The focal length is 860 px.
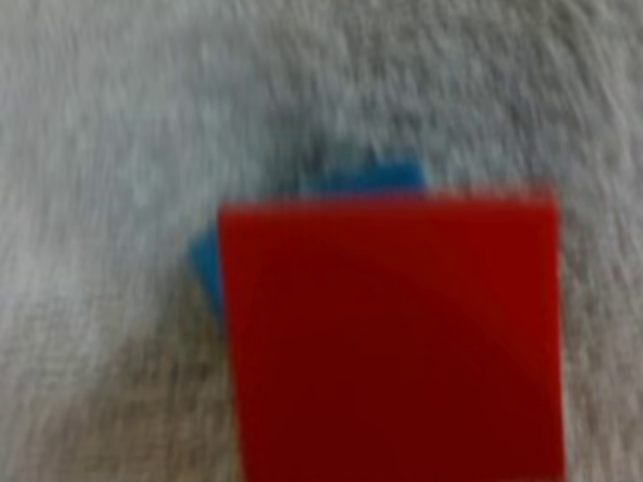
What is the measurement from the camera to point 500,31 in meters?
0.150

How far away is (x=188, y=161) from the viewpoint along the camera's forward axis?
0.150m

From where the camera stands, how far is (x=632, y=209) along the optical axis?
0.503ft

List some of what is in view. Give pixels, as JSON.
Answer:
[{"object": "red cube", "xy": [390, 352]}, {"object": "blue cube", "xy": [365, 181]}]

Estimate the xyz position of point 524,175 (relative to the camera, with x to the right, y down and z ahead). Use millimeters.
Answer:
(36, -12, 152)

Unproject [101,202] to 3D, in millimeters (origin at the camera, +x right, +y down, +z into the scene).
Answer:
(-38, -6, 150)

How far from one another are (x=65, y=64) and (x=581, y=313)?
9.9 centimetres

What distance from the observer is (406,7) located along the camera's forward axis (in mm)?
149

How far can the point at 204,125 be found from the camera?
0.150 m

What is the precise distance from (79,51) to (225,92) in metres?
0.024

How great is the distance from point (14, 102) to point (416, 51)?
2.67 inches

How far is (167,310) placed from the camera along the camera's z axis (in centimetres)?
15.2

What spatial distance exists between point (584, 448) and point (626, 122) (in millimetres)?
60

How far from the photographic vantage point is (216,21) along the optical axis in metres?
0.148

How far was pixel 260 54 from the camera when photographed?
5.87 inches
